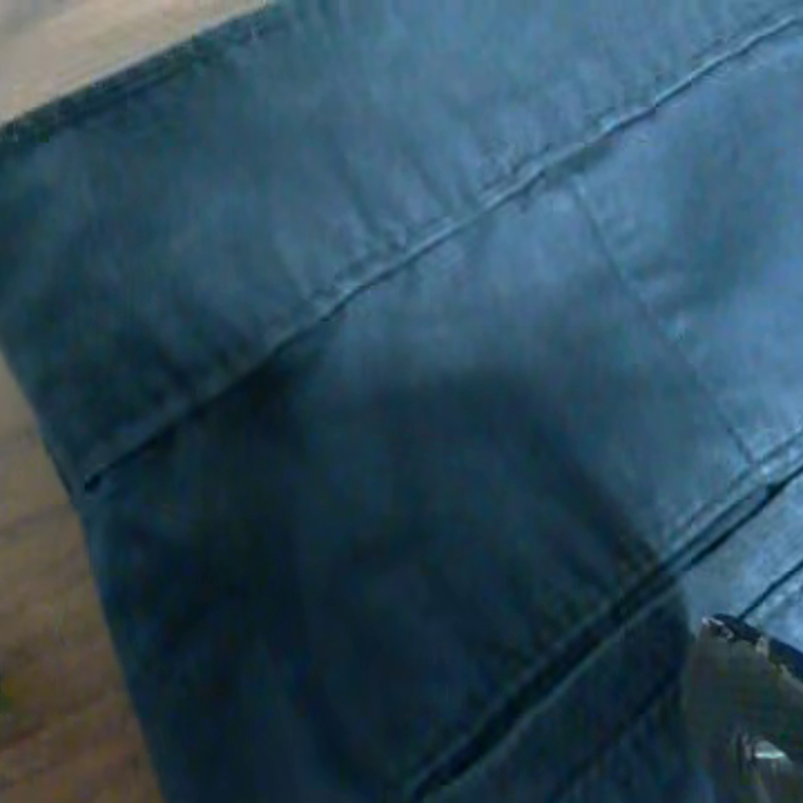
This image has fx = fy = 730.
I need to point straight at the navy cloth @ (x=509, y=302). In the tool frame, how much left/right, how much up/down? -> 3 cm to the right; 3 cm up
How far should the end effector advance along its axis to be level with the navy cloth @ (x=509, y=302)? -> 4 cm
